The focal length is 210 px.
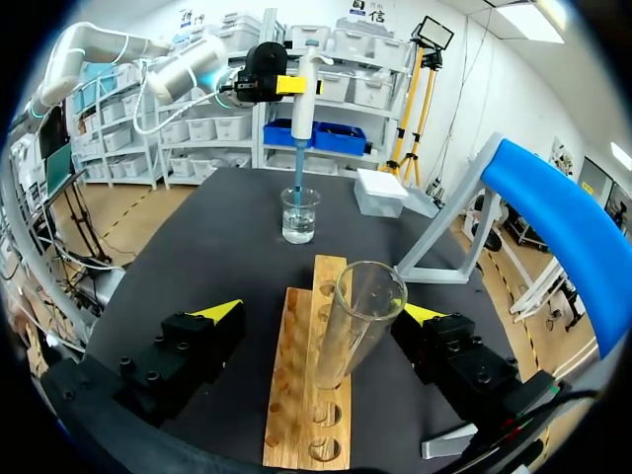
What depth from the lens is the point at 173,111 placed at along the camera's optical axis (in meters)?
1.765

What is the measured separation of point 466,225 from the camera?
73.23 inches

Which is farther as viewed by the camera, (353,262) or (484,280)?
(484,280)

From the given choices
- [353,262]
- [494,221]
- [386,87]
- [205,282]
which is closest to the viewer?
[205,282]

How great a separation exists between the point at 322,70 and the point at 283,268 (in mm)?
2036

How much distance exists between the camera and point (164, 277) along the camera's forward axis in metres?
0.263

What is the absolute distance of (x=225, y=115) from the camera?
73.20 inches

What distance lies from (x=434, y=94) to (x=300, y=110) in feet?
7.557

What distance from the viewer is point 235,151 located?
195.2 cm

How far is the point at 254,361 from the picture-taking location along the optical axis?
0.655 ft

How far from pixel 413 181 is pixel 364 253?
224.3cm

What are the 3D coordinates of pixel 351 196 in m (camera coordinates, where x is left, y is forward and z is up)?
(-0.081, 0.541, 0.092)

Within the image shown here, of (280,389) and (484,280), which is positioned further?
(484,280)

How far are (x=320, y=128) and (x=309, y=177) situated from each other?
1525 millimetres

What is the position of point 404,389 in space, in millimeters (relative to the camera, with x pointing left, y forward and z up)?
(-101, 182, -192)

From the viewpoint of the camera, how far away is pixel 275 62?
10.13 inches

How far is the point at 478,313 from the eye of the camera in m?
0.271

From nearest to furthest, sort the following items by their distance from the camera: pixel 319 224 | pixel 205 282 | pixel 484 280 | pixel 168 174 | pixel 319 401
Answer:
pixel 319 401, pixel 205 282, pixel 319 224, pixel 484 280, pixel 168 174

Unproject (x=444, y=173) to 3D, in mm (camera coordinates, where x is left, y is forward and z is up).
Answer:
(-1558, 2209, 720)

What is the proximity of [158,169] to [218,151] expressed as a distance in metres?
0.899

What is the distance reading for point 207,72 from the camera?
0.949 ft

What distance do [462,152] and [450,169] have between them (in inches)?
11.16

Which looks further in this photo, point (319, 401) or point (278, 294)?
point (278, 294)
